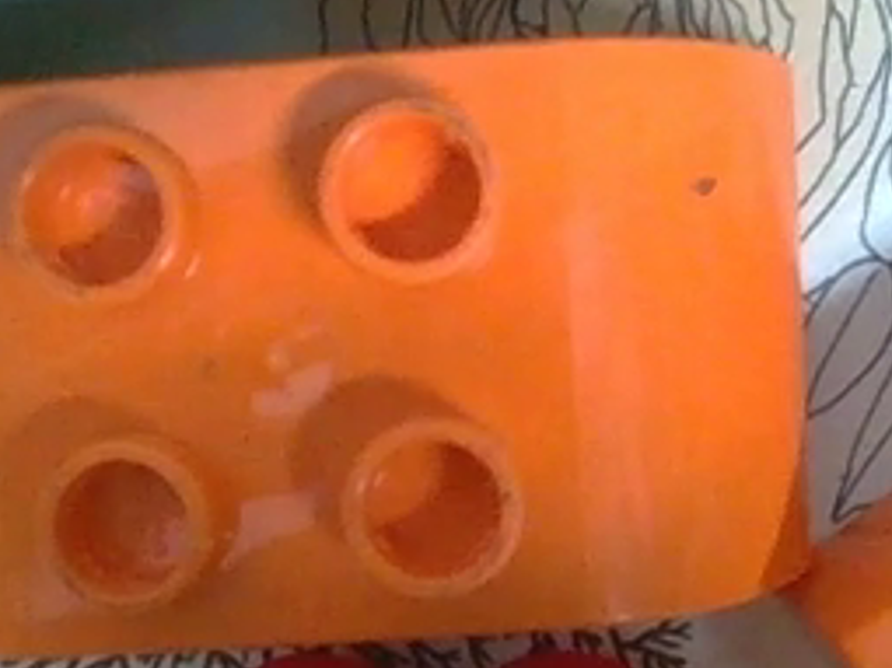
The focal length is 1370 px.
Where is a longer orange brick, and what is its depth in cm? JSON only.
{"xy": [390, 347], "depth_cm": 7.3}
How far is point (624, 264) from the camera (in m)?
0.07
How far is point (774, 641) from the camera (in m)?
0.09
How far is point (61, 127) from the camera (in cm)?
7.1
